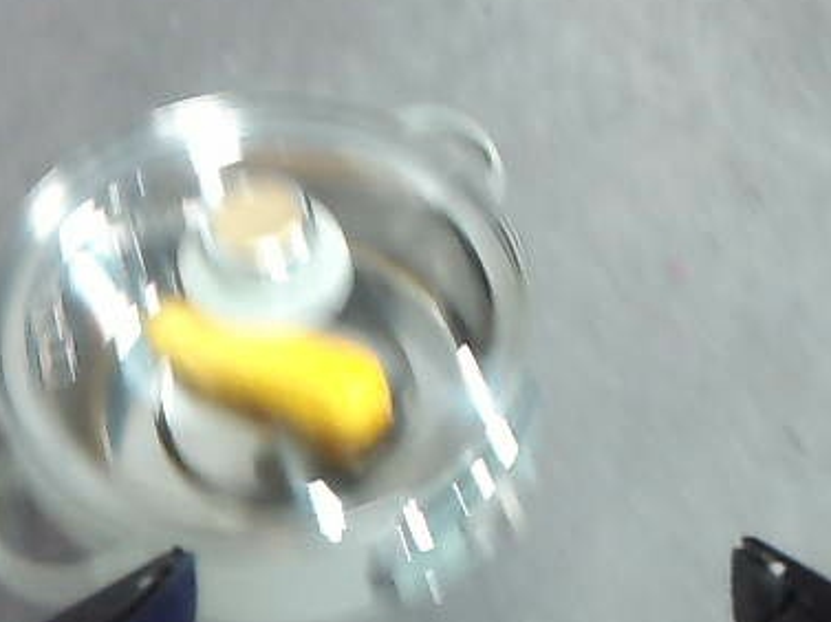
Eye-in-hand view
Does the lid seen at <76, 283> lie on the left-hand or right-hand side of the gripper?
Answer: left
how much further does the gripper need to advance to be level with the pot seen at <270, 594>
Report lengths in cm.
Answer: 26.0cm
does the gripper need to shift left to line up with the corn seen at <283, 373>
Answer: yes
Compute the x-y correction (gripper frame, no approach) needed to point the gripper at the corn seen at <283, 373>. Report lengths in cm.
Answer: left 8.8cm and down 9.9cm
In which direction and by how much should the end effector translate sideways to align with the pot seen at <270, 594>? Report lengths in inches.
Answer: left 3.3in
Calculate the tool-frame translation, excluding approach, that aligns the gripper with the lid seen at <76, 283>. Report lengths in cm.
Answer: left 17.7cm and down 4.9cm
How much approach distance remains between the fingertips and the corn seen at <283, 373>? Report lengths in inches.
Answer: 13.5in
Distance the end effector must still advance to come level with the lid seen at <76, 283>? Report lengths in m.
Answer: 0.328m
